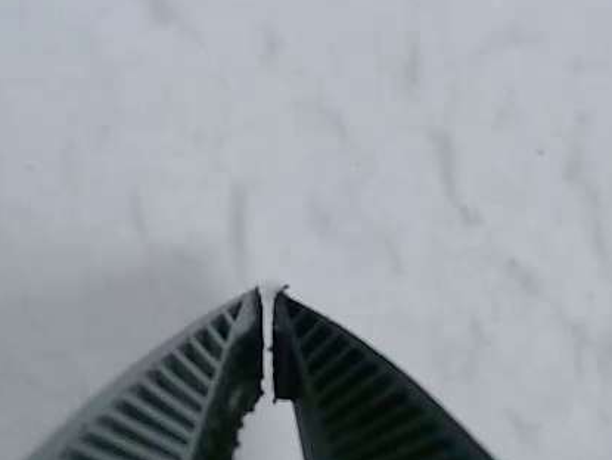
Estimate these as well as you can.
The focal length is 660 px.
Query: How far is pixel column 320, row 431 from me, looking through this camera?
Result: 9.3 cm
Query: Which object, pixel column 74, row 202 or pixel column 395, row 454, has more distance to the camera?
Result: pixel column 74, row 202
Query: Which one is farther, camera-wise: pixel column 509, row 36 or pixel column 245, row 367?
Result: pixel column 509, row 36
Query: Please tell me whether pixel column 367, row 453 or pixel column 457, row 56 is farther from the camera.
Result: pixel column 457, row 56
